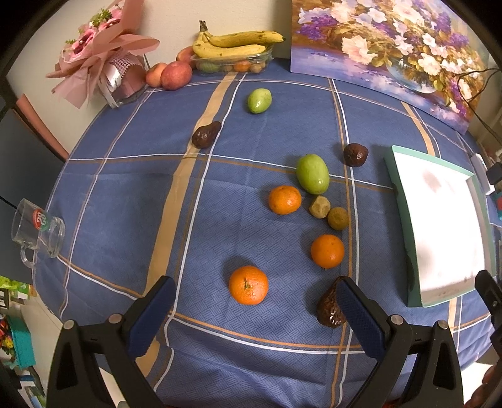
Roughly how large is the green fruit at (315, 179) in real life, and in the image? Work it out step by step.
True span ~ 4.8 cm
Edges: (303, 155), (322, 193)
Apparent span = sqrt((322 - 303)**2 + (193 - 155)**2) = 42 px
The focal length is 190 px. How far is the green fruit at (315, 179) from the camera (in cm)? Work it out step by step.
Distance from the camera = focal length * true span / apparent span = 190 * 4.8 / 42 = 21.7 cm
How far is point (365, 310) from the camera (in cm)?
7.0
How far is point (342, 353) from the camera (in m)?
0.156
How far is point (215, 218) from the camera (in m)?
0.221
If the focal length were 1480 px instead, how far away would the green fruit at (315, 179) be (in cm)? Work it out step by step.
Distance from the camera = focal length * true span / apparent span = 1480 * 4.8 / 42 = 169.1 cm
